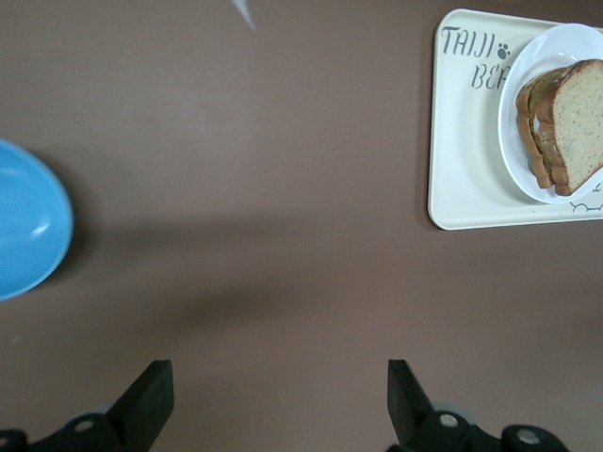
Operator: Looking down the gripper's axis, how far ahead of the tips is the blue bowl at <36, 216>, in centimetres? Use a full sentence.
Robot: Looking down the gripper's axis, the fingertips are behind the blue bowl at <36, 216> by 16.8 cm.
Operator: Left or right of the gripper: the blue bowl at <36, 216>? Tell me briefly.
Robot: The blue bowl at <36, 216> lies to the gripper's left.
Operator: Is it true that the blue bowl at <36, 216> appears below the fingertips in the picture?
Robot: No.
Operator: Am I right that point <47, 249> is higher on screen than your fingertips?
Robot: Yes.
